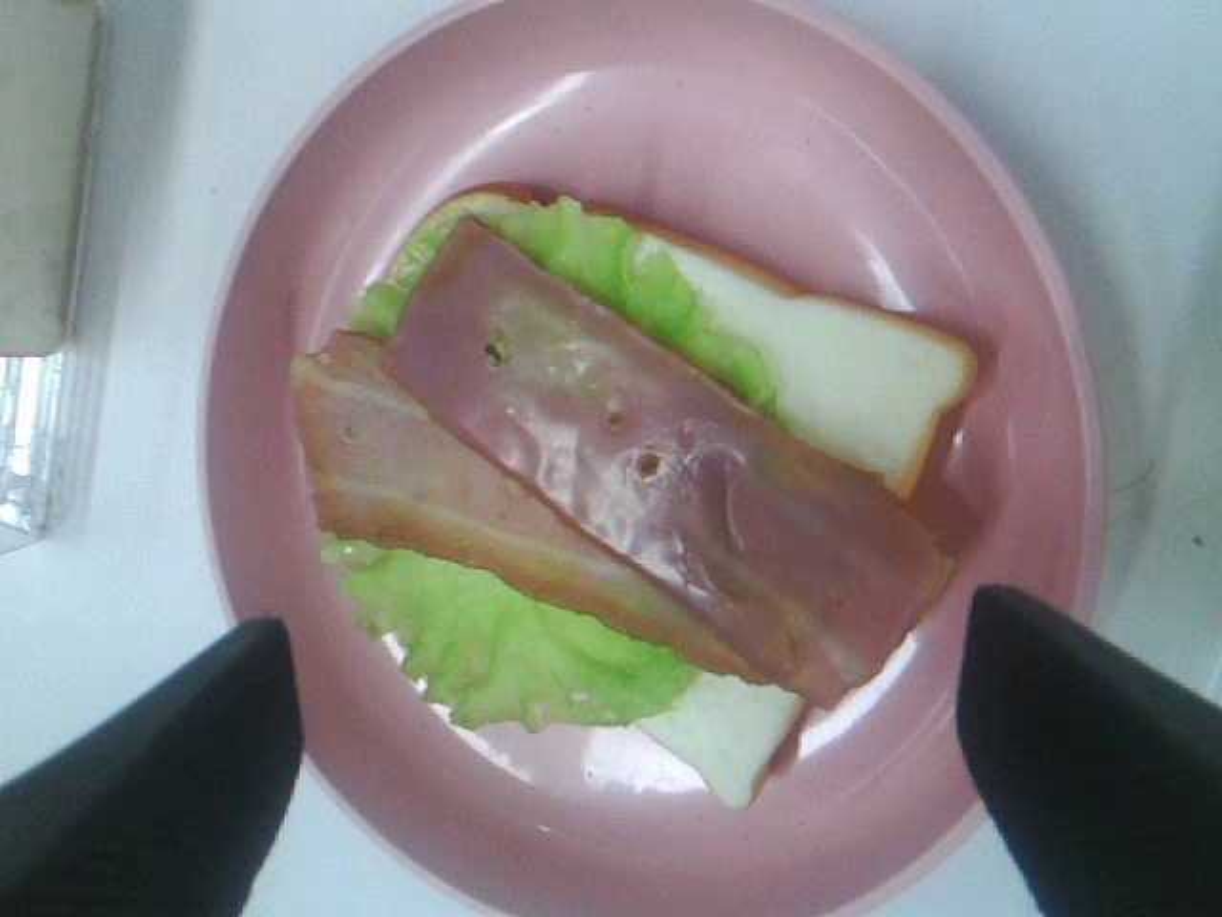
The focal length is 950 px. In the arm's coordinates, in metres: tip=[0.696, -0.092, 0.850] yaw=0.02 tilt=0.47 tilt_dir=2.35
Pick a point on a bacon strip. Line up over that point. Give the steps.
Bacon strip: at (799, 562)
Spot straight below the gripper: (723, 574)
Gap right in the image: about 0.014 m
Gap up in the image: about 0.004 m
Image right, in the arm's axes = (cos(yaw), sin(yaw)) = (cos(0.02), sin(0.02)) = (1.000, 0.020)
Image up, in the arm's axes = (-sin(yaw), cos(yaw)) = (-0.020, 1.000)
Move = gap right * image right + gap up * image up = 0.014 * (1.000, 0.020) + 0.004 * (-0.020, 1.000) = (0.014, 0.004) m
Goal = tip + move = (0.696, -0.092) + (0.014, 0.004) = (0.710, -0.088) m
Distance to move = sqrt(0.014^2 + 0.004^2) = 0.015 m
Already lined up (within 0.02 m)? 0.015 < 0.02, so yes
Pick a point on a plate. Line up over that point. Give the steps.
Plate: at (745, 125)
Spot straight below the gripper: (723, 574)
Gap right in the image: about -0.001 m
Gap up in the image: about 0.094 m
Image right, in the arm's axes = (cos(yaw), sin(yaw)) = (cos(0.02), sin(0.02)) = (1.000, 0.020)
Image up, in the arm's axes = (-sin(yaw), cos(yaw)) = (-0.020, 1.000)
Move = gap right * image right + gap up * image up = -0.001 * (1.000, 0.020) + 0.094 * (-0.020, 1.000) = (-0.003, 0.094) m
Goal = tip + move = (0.696, -0.092) + (-0.003, 0.094) = (0.693, 0.002) m
Distance to move = sqrt((-0.003)^2 + 0.094^2) = 0.094 m
Already lined up (within 0.02 m)? 0.094 >= 0.02, so no
